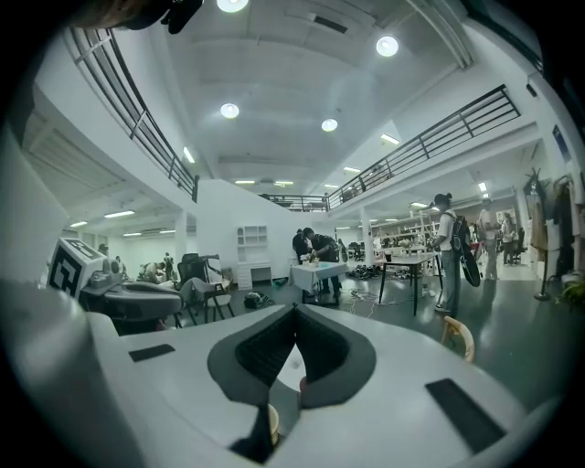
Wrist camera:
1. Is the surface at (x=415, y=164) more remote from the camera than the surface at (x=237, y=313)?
Yes
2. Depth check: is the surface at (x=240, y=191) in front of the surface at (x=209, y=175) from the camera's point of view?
Yes
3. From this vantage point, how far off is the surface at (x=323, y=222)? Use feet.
24.0
